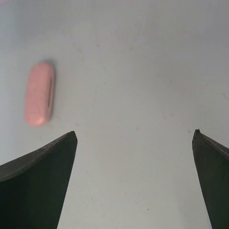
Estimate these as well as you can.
Prompt: How far is the pink case seen at (40, 94) from the end effector fingertips, in millimetres? Tell me briefly.
Response: 396 mm from the fingertips.

